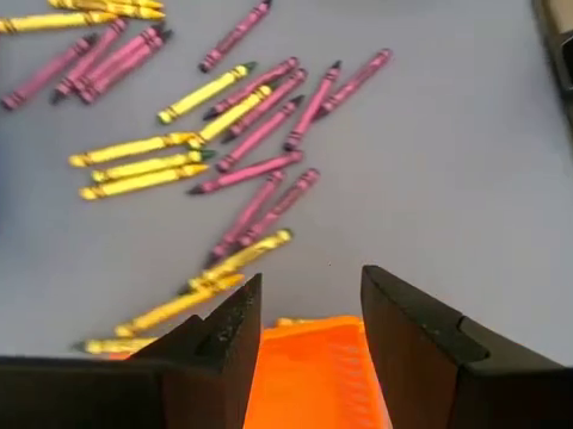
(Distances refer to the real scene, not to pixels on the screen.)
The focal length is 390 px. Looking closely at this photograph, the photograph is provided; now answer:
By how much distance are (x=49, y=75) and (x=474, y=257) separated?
359 mm

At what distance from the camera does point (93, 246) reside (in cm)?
26.9

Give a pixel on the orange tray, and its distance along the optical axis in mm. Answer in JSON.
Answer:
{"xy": [313, 375], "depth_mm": 267}

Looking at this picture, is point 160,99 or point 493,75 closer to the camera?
point 160,99

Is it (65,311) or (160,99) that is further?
(160,99)

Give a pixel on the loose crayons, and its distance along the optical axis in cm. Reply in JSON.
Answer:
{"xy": [250, 140], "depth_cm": 29.6}

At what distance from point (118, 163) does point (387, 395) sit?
0.26m

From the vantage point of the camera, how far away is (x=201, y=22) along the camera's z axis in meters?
0.32

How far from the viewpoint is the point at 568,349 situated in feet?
0.98

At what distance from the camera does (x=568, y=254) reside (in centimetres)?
31.6

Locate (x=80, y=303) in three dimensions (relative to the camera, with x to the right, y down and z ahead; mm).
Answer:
(-143, 62, 260)

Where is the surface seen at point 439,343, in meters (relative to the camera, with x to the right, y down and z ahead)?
(0.026, 0.022, 0.065)

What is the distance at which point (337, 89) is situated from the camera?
0.32m

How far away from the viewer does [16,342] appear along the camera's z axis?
9.79 inches

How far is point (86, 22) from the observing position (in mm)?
304

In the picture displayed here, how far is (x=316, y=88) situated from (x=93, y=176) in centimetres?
18.8

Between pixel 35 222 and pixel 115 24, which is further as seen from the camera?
pixel 115 24

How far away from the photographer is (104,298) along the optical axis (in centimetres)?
26.2

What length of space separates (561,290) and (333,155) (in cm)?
20.6
